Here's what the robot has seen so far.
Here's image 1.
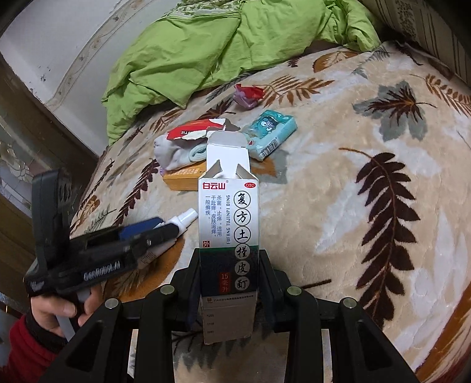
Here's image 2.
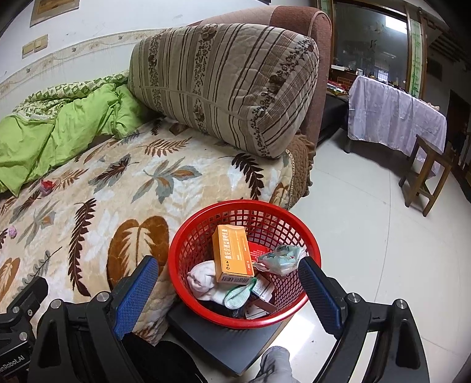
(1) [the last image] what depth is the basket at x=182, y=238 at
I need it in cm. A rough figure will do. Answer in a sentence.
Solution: The z-distance from the camera to the basket at x=182, y=238 is 27 centimeters.
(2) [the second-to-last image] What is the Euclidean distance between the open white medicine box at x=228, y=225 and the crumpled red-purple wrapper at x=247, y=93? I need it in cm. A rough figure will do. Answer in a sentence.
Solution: A string stretched from the open white medicine box at x=228, y=225 to the crumpled red-purple wrapper at x=247, y=93 would measure 27 centimeters.
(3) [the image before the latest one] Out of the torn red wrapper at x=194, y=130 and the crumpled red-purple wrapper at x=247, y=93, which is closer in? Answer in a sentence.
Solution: Looking at the torn red wrapper at x=194, y=130 and the crumpled red-purple wrapper at x=247, y=93, what sits nearer the lens is the torn red wrapper.
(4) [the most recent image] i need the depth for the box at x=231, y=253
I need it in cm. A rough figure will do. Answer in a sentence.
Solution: Measured from the camera, the box at x=231, y=253 is 26 centimeters away.
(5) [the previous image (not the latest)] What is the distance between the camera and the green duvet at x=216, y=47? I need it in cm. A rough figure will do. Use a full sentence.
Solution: The camera's distance to the green duvet at x=216, y=47 comes out to 41 centimeters.
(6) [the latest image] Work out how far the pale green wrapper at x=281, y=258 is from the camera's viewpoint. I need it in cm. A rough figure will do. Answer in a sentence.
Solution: Looking through the camera, the pale green wrapper at x=281, y=258 is about 25 centimeters away.
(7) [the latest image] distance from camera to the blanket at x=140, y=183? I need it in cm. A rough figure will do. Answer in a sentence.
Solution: Relative to the camera, the blanket at x=140, y=183 sits at a depth of 38 centimeters.
